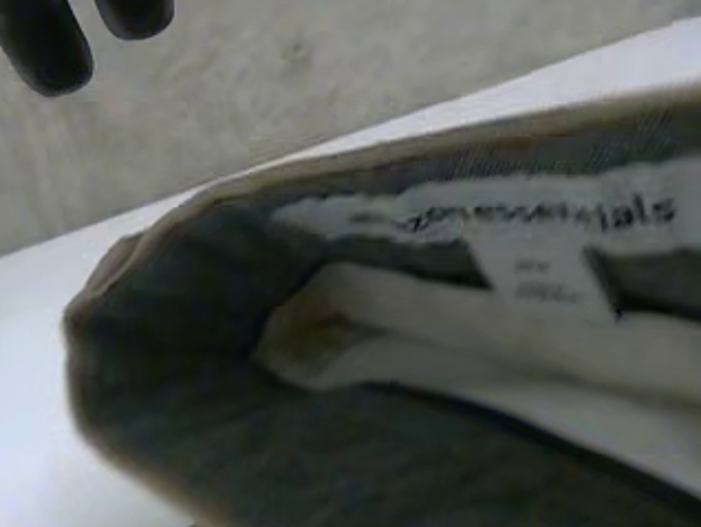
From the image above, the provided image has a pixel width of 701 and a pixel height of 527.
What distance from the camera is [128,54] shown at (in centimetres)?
62.3

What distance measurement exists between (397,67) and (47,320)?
364 mm

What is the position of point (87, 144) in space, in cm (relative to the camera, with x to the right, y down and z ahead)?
(-18.5, -8.4, 62.2)

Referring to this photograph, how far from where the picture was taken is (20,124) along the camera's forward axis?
23.62 inches

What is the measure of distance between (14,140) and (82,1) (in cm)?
10.5

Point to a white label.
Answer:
[501,217]

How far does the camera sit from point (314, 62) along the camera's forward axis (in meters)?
0.688

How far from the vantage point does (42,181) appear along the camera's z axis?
613 millimetres

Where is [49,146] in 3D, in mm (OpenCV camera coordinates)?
(-208, -81, 611)

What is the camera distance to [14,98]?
1.952 ft

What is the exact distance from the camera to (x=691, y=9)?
86.1cm

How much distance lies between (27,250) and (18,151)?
68mm

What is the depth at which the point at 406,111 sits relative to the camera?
733 millimetres

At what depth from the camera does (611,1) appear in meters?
0.813
